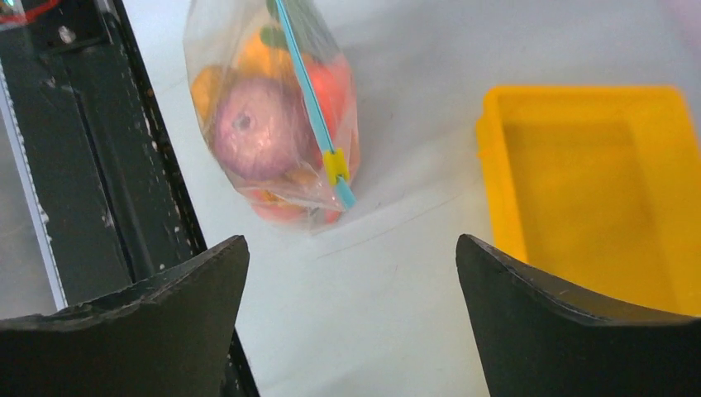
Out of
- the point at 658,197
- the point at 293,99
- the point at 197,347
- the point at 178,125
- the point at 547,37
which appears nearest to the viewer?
the point at 197,347

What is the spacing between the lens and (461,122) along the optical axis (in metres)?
0.433

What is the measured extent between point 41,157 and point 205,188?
0.162m

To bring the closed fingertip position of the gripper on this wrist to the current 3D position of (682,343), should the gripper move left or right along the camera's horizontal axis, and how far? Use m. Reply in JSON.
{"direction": "right", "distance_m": 0.046}

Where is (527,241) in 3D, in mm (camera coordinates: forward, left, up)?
(406, -200, -48)

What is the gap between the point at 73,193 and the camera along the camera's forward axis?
1.153 ft

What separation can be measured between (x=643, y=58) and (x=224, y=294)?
63.2 centimetres

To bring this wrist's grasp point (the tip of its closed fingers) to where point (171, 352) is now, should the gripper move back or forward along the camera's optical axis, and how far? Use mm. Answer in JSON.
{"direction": "back", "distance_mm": 64}

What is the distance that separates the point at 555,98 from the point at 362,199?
0.245m

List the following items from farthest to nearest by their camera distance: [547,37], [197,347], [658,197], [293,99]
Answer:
[547,37] → [658,197] → [293,99] → [197,347]

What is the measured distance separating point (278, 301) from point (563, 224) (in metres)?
0.337

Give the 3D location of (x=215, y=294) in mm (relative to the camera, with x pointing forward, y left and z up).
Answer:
(113, 44, -30)

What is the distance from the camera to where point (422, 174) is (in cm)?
41.0

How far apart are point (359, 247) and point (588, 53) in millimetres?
419

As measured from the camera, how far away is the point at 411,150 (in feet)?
1.363

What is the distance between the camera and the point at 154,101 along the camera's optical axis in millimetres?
390

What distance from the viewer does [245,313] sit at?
353 millimetres

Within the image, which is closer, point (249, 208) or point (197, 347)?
point (197, 347)

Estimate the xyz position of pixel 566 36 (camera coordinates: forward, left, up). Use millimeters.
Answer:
(486, -295, 225)

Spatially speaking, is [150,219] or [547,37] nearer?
[150,219]

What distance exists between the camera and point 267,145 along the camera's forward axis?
25.1 cm

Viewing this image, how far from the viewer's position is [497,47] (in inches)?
18.32

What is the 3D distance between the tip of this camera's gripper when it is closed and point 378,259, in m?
0.238

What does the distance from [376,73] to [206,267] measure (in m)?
0.377

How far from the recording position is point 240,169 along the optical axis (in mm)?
258

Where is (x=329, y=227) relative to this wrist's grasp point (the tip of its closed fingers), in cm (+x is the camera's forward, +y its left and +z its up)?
(23.3, 2.5, -1.2)
